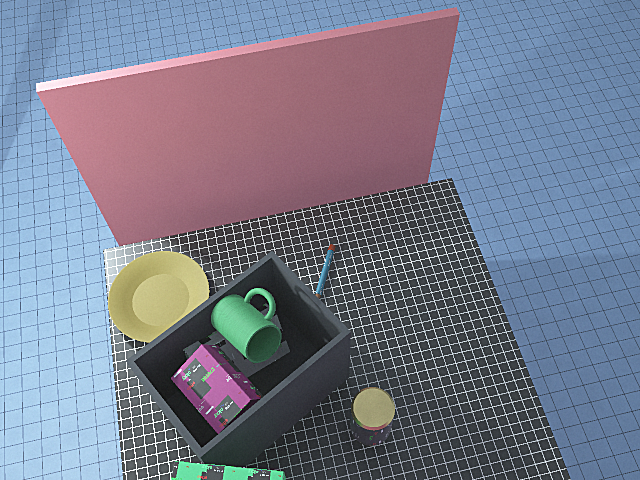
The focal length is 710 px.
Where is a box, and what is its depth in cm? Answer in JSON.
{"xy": [216, 386], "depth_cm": 112.1}
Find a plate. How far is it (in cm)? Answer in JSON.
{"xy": [156, 293], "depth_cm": 142.8}
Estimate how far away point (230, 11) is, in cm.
281.9
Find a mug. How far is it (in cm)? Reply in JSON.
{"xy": [246, 323], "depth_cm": 112.9}
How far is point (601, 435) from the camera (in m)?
1.958
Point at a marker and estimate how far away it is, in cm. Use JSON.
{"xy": [325, 270], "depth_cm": 143.6}
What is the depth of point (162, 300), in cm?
142.0
